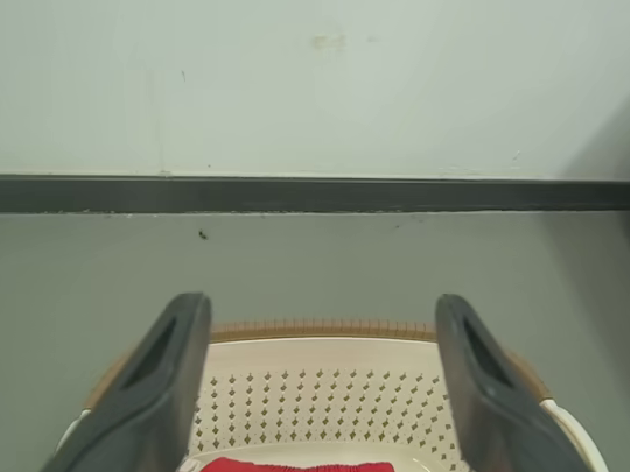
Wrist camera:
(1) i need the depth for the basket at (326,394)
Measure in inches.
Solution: 16.8
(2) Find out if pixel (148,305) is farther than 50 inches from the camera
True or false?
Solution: False.
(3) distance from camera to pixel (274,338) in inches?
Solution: 14.9
